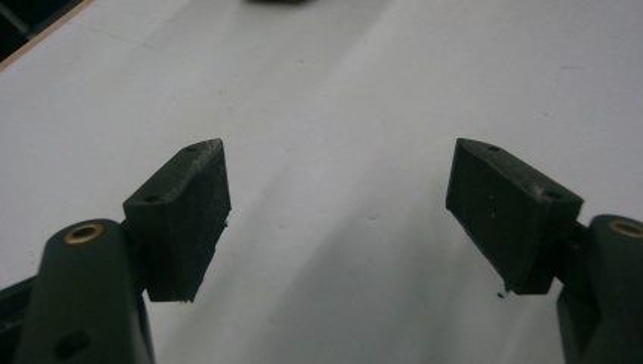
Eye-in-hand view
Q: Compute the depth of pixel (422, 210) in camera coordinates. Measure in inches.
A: Close to 4.9 inches.
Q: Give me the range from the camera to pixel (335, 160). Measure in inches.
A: Maybe 5.8 inches.
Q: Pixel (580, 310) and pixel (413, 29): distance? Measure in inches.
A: Looks like 6.2 inches.
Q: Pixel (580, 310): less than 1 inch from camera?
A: No
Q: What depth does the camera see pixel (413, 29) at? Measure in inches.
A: Roughly 7.0 inches.
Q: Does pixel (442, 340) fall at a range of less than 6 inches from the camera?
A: Yes
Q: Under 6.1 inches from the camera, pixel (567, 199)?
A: Yes
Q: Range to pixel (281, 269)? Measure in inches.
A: About 5.0 inches.
